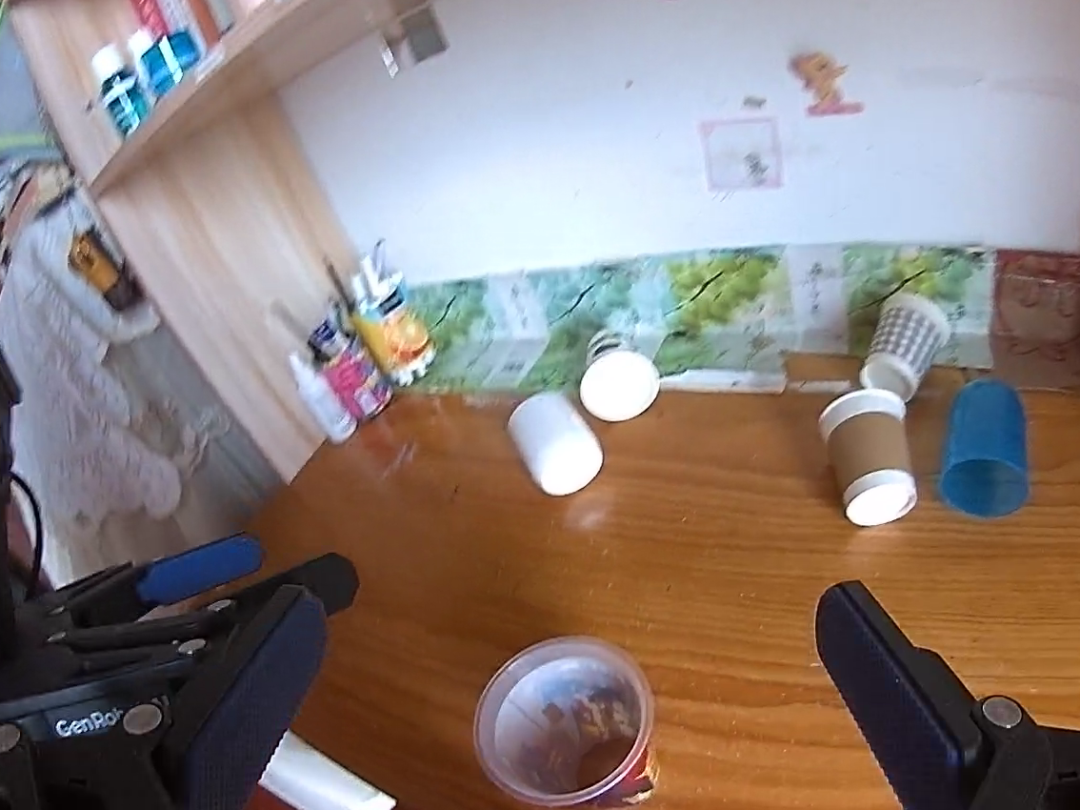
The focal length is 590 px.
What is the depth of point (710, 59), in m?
0.441
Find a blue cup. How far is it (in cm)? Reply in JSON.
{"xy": [985, 477], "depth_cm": 38.2}
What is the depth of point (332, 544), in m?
0.587
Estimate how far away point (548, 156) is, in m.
0.578
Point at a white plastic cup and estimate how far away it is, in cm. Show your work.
Position in the image: (556, 443)
Endpoints: (524, 461), (586, 424)
Apparent size = sqrt((586 - 524)^2 + (461 - 424)^2) = 72 px
Actual size ≈ 6.5 cm
Distance from the camera = focal length * actual size / apparent size = 590 * 6.5 / 72 = 53.3 cm
